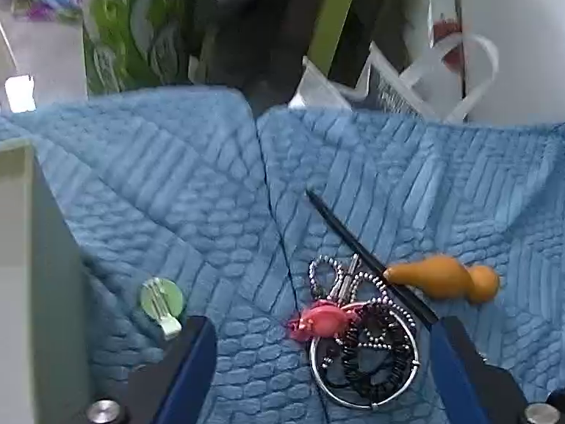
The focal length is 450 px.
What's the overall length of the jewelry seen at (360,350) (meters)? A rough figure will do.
0.10
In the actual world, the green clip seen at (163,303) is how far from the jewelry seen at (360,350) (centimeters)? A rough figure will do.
12
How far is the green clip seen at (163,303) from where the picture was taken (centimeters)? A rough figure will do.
23
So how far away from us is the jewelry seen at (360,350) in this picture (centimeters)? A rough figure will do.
26
